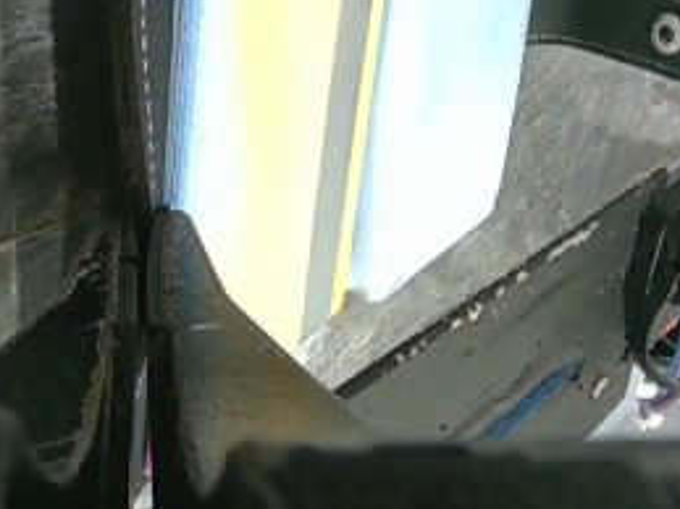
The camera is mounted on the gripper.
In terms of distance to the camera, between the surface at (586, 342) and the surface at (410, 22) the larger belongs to the surface at (586, 342).
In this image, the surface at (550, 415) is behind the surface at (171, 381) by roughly 325 millimetres.
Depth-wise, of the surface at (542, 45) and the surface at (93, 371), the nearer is the surface at (93, 371).
